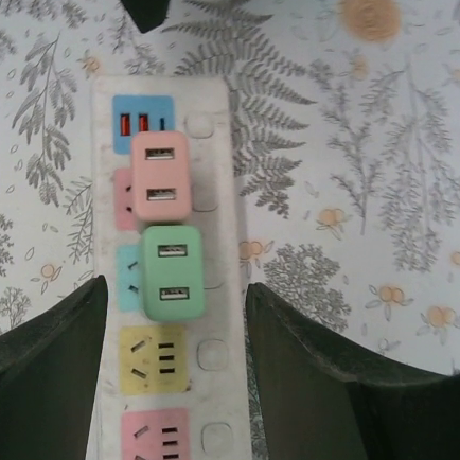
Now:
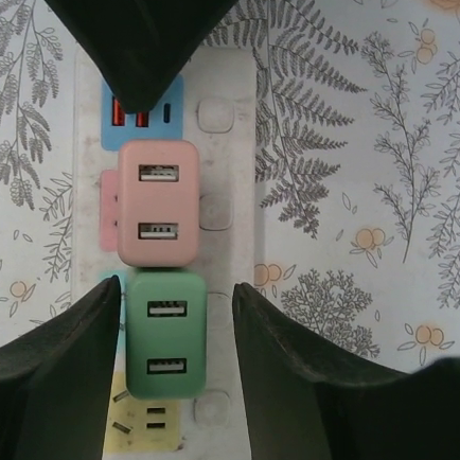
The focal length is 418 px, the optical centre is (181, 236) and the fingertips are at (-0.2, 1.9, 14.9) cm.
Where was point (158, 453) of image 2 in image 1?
[170, 394]
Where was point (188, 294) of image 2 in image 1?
[187, 239]
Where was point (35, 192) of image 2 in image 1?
[59, 192]
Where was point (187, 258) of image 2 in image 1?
[184, 213]
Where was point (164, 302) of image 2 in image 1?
[170, 246]
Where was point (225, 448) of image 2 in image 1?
[226, 388]
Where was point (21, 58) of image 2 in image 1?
[45, 92]
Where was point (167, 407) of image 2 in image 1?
[176, 354]
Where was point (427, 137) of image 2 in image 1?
[369, 135]
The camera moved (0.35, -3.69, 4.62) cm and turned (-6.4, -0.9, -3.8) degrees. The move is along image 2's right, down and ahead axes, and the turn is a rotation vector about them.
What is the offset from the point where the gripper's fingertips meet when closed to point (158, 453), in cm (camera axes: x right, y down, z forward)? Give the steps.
In image 1: (170, 394)
Lens distortion: small
Corrected for the turn = (170, 394) rotated by (6.4, 0.9, 3.8) degrees = (168, 342)
Parallax in y = 342 - 453 = -111 px
Pixels from centre = 342 - 236 = 106 px
Depth = (focal length * move down - pixels from centre * move ahead) / parallax = (418 * (-3.69) - 106 * 4.62) / (-111) = (-1542.42 - 489.72) / (-111) = -2032.14 / (-111) = 18.3 cm
Right of the camera = (x - centre x) * depth / focal length = (158 - 181) * 18.3 / 418 = -1.0 cm
Down from the camera = (y - centre y) * depth / focal length = (453 - 236) * 18.3 / 418 = 9.5 cm
From the fingertips = (right, down, depth) - fingertips = (-1.0, 9.5, 18.3) - (-0.2, 1.9, 14.9) = (-0.8, 7.6, 3.4) cm
Between the fingers? no
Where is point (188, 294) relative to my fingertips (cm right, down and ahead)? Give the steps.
In image 1: (187, 239)
Lens distortion: small
Corrected for the turn = (187, 239) rotated by (6.4, 0.9, 3.8) degrees = (195, 193)
Parallax in y = 193 - 294 = -101 px
Pixels from centre = 193 - 236 = -43 px
Depth = (focal length * move down - pixels from centre * move ahead) / parallax = (418 * (-3.69) - (-43) * 4.62) / (-101) = (-1542.42 - (-198.66)) / (-101) = -1343.76 / (-101) = 13.3 cm
Right of the camera = (x - centre x) * depth / focal length = (188 - 181) * 13.3 / 418 = 0.2 cm
Down from the camera = (y - centre y) * depth / focal length = (294 - 236) * 13.3 / 418 = 1.8 cm
From the fingertips = (right, down, depth) - fingertips = (0.2, 1.8, 13.3) - (-0.2, 1.9, 14.9) = (0.4, -0.1, -1.6) cm
Between the fingers? maybe
